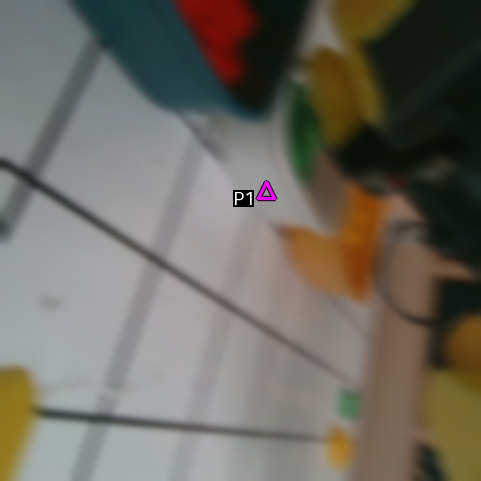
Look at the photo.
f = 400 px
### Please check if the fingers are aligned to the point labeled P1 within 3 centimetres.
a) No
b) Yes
a)

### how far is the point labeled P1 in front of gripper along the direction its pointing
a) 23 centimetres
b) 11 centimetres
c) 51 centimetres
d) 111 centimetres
a)

